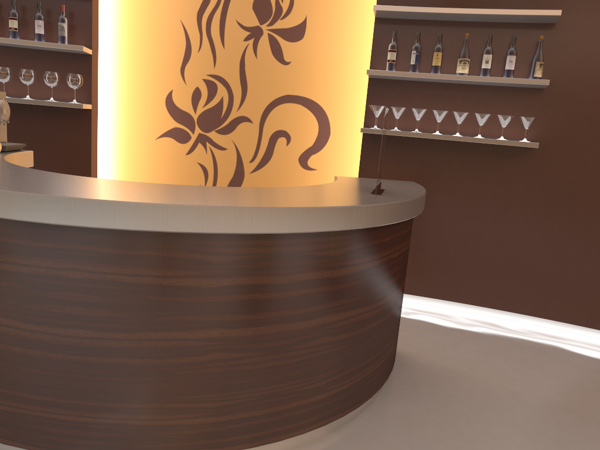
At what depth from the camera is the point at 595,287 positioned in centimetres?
379

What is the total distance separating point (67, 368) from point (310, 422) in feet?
3.37

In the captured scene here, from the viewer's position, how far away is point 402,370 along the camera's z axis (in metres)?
3.14

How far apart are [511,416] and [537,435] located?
0.17 metres

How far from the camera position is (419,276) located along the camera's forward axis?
423 cm

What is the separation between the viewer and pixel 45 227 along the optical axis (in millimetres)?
1820

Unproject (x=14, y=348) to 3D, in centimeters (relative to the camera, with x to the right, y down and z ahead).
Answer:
(-106, 46, 193)

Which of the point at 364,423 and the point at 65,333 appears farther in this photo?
the point at 364,423

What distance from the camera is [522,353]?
139 inches

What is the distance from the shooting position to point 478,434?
2.52 m

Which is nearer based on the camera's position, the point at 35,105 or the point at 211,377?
the point at 211,377

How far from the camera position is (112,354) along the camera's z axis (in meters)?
1.90

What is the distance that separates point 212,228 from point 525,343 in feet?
9.29

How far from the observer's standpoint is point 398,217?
2354mm

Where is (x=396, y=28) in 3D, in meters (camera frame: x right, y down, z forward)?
(0.73, -1.49, 3.95)

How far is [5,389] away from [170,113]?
3.41 meters

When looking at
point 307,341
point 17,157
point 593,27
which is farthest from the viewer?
point 593,27

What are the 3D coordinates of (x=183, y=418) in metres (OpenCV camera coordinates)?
(-0.45, 0.75, 2.00)

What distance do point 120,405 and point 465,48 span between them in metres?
3.23

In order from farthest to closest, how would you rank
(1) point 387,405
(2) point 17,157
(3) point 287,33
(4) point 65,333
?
1. (3) point 287,33
2. (2) point 17,157
3. (1) point 387,405
4. (4) point 65,333

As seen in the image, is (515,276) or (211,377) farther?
(515,276)

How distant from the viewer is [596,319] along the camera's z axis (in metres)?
3.82

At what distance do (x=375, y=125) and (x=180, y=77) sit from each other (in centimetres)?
202
